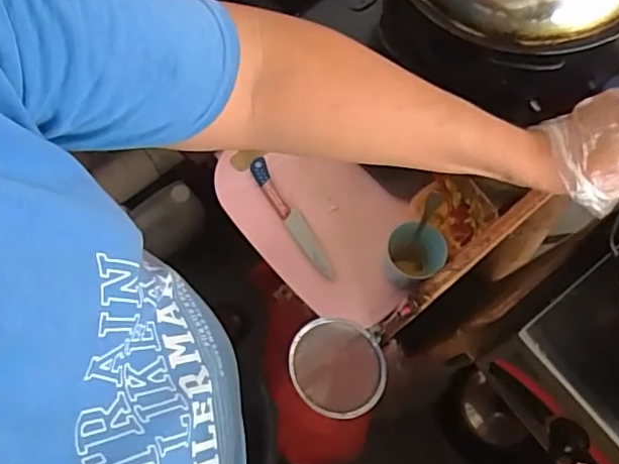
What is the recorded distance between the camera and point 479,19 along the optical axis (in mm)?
653

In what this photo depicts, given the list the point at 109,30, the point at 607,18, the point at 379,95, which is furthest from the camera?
the point at 607,18

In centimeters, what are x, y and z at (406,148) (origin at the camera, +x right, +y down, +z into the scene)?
(7.4, -6.4, 44.5)

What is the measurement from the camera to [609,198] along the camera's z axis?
0.47 meters

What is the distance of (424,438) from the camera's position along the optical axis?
4.166 feet

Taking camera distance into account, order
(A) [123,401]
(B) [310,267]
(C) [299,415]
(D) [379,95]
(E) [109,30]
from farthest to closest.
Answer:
(C) [299,415], (B) [310,267], (D) [379,95], (A) [123,401], (E) [109,30]

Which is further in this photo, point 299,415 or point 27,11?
point 299,415

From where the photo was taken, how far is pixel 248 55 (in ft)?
1.25

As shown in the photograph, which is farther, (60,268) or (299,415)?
(299,415)

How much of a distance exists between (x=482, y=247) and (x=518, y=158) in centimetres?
13.4

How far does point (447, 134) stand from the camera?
17.16 inches

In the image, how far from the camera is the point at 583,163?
45.0 centimetres

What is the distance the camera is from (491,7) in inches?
25.52

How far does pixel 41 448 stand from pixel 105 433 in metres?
0.06

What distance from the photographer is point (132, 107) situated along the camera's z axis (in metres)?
0.32

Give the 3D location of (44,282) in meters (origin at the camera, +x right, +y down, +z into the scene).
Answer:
(-0.121, 0.023, 0.263)

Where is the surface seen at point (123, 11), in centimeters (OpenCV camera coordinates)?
(-9.6, -11.5, 29.7)

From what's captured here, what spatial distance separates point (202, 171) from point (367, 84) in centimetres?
104.5

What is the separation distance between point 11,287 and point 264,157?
618 mm

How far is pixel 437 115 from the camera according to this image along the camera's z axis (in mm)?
432

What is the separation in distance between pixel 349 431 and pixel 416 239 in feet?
1.33

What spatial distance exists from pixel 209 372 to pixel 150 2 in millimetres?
253

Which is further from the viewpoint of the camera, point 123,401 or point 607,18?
point 607,18
